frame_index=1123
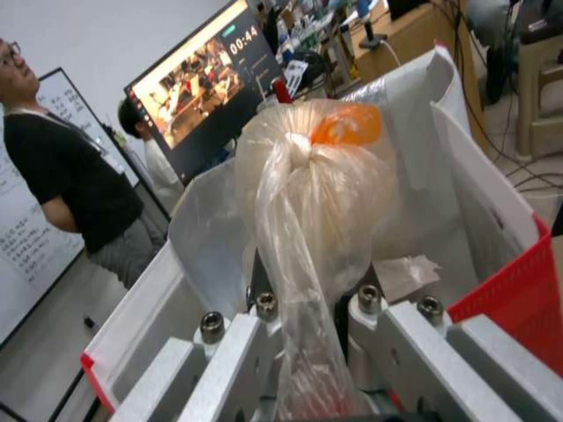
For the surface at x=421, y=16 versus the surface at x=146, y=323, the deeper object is the surface at x=421, y=16.
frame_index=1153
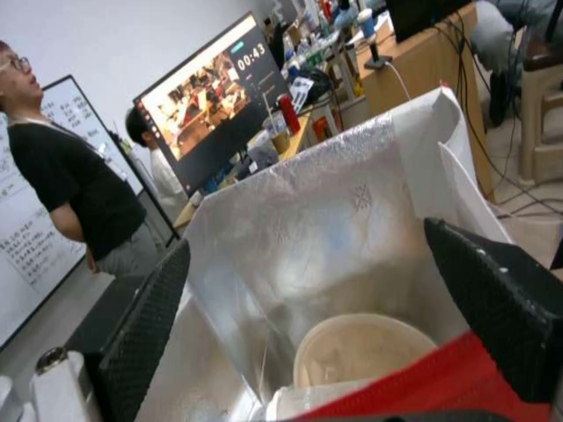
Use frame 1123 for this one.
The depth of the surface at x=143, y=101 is 42.8 inches.
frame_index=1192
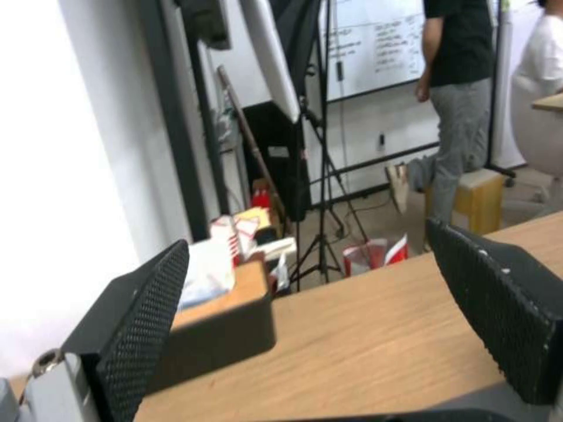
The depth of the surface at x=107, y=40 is 20.8 inches.
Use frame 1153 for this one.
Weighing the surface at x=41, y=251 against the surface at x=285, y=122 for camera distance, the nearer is the surface at x=285, y=122.
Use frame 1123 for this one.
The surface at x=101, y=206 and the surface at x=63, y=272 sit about 39.2 inches from each other.
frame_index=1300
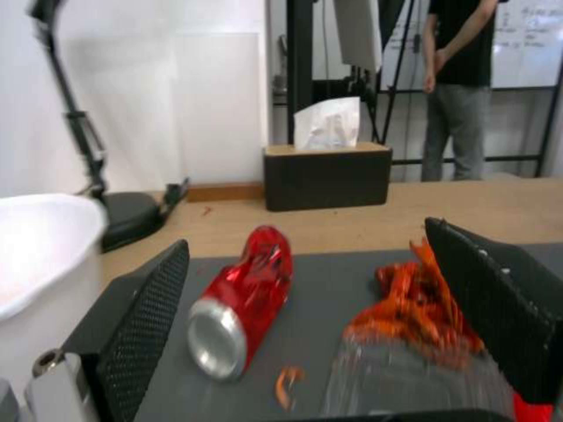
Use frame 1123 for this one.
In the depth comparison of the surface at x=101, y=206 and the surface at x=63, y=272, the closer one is the surface at x=101, y=206.
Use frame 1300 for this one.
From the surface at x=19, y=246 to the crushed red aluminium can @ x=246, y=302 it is 9.9 inches.
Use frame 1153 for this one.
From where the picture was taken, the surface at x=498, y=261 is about 3.4 inches away.
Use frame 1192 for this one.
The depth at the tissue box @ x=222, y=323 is 17.0 inches.
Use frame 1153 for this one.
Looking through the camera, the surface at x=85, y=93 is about 93.0 inches away.
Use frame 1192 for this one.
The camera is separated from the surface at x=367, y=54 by 90.1 inches.
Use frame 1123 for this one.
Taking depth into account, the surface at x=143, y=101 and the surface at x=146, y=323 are 39.6 inches apart.
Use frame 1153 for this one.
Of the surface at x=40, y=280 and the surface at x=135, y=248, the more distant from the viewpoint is the surface at x=40, y=280.
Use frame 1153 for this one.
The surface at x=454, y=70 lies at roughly 47.2 inches from the camera.
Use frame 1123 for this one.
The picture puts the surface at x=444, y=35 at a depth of 45.9 inches.
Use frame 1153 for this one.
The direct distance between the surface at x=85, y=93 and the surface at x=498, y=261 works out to 115.6 inches.
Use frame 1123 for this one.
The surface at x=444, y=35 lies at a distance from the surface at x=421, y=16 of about 4.4 inches.
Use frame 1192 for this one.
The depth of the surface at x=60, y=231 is 17.2 inches.
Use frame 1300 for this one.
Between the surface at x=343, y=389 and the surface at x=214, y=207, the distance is 15.3 inches.
